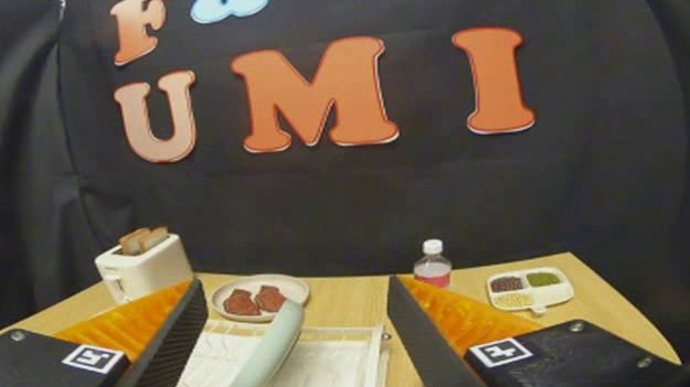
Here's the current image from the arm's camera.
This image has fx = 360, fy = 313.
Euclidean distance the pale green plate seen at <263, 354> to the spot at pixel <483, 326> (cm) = 32.4
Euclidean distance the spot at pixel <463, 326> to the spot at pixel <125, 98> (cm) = 109.9
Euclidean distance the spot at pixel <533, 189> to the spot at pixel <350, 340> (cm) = 58.3
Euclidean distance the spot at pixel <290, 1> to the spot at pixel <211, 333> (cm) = 85.6
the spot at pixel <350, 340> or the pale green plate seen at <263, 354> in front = pale green plate seen at <263, 354>
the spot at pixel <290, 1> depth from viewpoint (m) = 0.760
